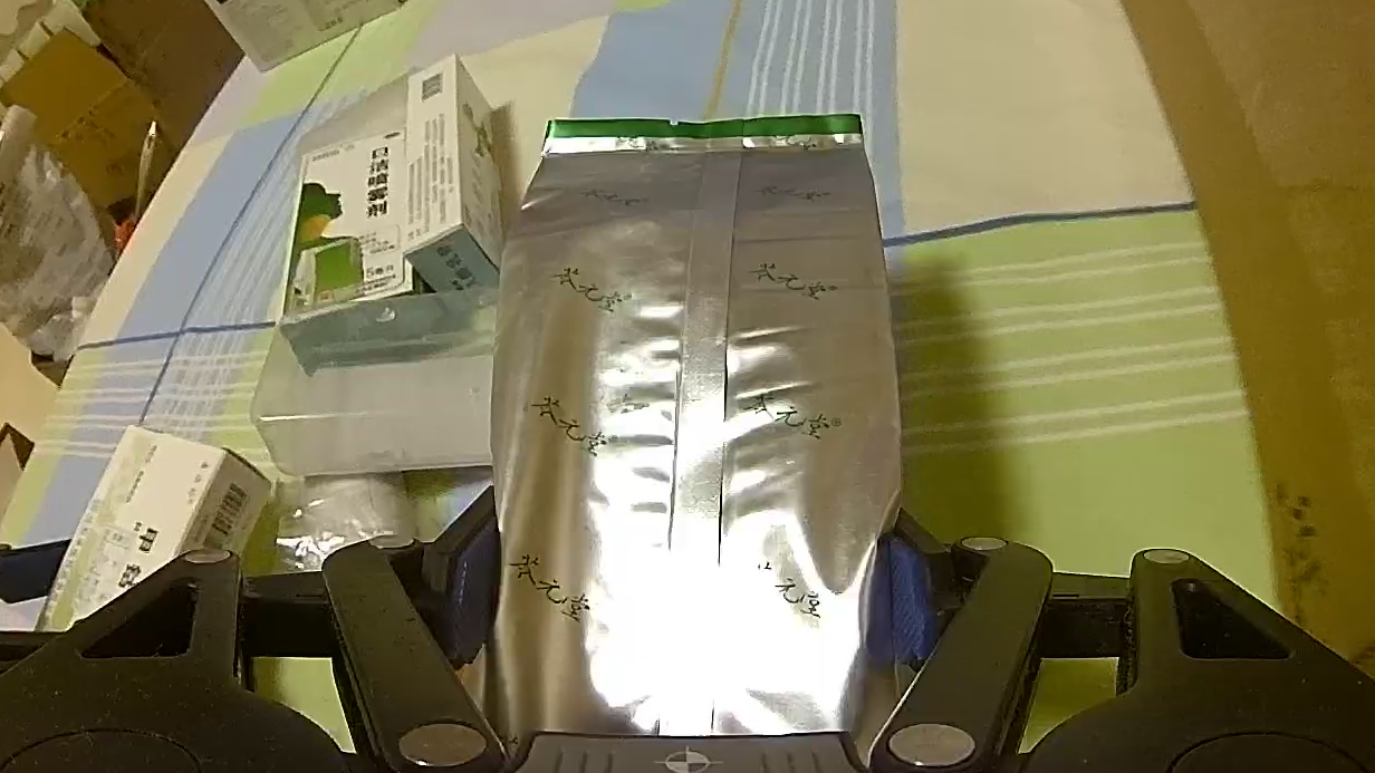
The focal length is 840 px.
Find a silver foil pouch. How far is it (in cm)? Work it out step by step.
Pixel: (700, 382)
Endpoints: (491, 427), (901, 427)
Apparent size = 901 - 491 = 410 px
Real size ≈ 6.3 cm
Depth = focal length · real size / apparent size = 840 · 6.3 / 410 = 12.9 cm
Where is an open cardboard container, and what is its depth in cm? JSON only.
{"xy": [1280, 158], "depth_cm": 13.5}
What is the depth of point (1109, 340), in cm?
20.9
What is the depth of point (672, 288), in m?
0.140
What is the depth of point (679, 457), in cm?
12.1
